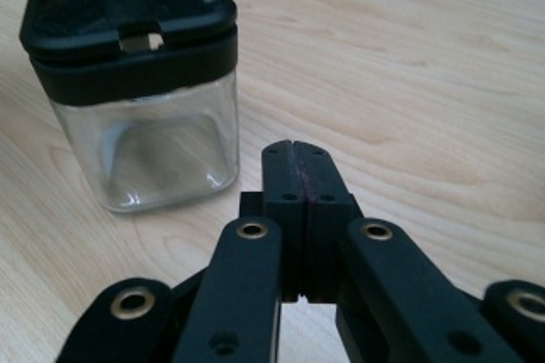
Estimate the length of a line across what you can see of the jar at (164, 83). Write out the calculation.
Real span ≈ 6.6 cm
Endpoints: (43, 85), (235, 83)
Span in the image = √((235 − 43)² + (85 − 83)²) = 192 px
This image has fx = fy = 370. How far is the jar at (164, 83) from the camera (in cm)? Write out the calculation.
Depth = focal length × real span / span in the image = 370 × 6.6 / 192 = 12.7 cm
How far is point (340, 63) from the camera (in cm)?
27.6
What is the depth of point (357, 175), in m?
0.20
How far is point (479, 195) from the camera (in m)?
0.19
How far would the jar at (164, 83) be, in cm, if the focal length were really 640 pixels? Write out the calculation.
Depth = focal length × real span / span in the image = 640 × 6.6 / 192 = 22.0 cm
